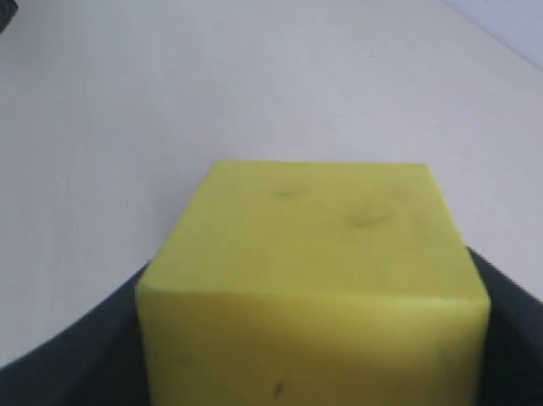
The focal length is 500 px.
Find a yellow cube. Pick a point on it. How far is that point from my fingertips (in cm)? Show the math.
Where the fingertips would meet: pixel (313, 286), depth ~ 12.0 cm
Yellow cube: pixel (307, 286), depth ~ 8.1 cm
Ahead = object depth - fingertip depth = 8.1 - 12.0 = -3.9 cm
Right of the fingertips ~ -0.2 cm
Down from the fingertips ~ -1.1 cm
Total distance = sqrt(ahead**2 + right**2 + down**2) = sqrt((-3.9)**2 + (-0.2)**2 + (-1.1)**2) = 4.1 cm
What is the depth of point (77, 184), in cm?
45.1
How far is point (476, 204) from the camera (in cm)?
41.2
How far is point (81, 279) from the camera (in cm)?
37.3
